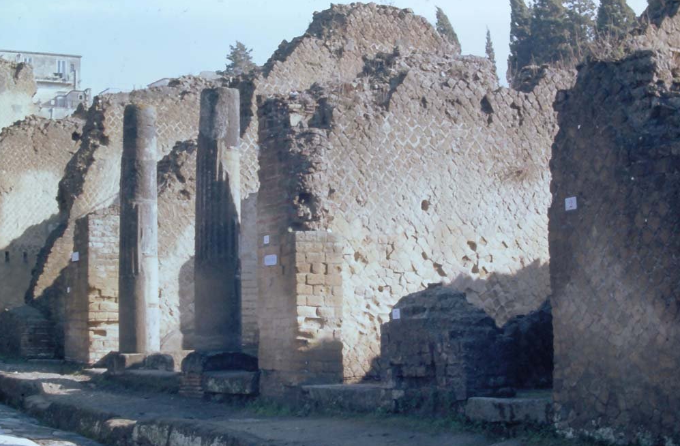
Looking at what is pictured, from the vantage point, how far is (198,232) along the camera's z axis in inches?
505

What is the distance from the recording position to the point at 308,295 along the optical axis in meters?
10.5

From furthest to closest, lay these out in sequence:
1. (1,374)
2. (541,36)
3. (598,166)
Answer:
(541,36) > (1,374) > (598,166)

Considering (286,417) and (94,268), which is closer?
(286,417)

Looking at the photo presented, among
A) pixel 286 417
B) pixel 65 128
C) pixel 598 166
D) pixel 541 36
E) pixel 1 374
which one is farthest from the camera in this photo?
pixel 541 36

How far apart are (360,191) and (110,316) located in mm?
6560

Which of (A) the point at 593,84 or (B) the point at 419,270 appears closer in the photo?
(A) the point at 593,84

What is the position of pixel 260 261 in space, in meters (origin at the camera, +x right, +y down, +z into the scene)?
(-0.90, 0.44, 11.18)

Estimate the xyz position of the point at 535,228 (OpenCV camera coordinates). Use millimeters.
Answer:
(2563, 76, 12992)

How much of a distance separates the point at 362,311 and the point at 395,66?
3283 mm

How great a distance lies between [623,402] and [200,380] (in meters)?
6.33

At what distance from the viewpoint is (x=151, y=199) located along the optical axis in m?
15.1

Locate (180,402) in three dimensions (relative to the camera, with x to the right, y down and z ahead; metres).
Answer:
(-1.91, 2.14, 11.83)

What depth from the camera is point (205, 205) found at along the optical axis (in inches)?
505

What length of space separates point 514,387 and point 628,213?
95.9 inches

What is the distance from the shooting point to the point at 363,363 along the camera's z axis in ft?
35.9

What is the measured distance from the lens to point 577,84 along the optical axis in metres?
7.59

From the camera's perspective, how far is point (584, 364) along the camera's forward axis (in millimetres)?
7094

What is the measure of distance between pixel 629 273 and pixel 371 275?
4.72 metres

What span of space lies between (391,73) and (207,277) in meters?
3.46

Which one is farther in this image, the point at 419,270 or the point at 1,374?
the point at 1,374

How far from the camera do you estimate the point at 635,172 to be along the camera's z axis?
6811 mm

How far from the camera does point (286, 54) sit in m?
18.6
